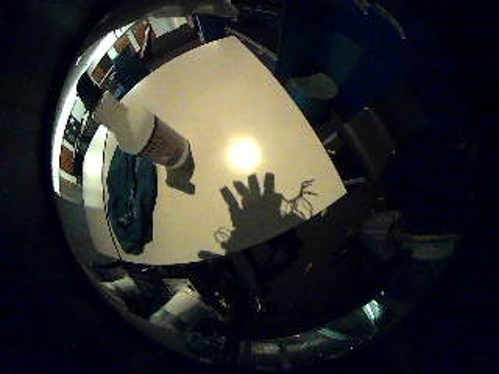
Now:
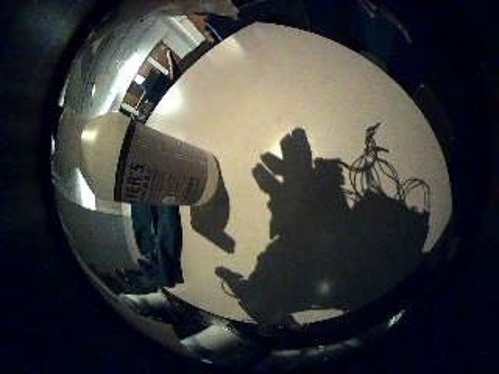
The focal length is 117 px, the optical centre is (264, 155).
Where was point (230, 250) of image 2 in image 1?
[191, 191]
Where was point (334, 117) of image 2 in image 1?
[251, 128]
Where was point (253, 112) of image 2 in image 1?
[212, 119]
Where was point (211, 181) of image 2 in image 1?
[184, 155]
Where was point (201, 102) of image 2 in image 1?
[178, 102]
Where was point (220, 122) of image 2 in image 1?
[191, 121]
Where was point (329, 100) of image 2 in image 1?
[251, 119]
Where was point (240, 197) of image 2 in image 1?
[200, 163]
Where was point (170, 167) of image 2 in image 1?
[170, 141]
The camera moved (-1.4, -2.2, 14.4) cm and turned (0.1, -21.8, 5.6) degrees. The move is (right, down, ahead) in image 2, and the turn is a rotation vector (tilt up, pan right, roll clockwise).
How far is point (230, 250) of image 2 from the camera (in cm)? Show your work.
Match in image 1: (191, 191)
Lens distortion: too large to triangulate
Depth: about 11.4 cm
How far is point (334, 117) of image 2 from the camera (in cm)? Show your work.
Match in image 1: (251, 128)
Lens distortion: too large to triangulate
Depth: about 11.4 cm
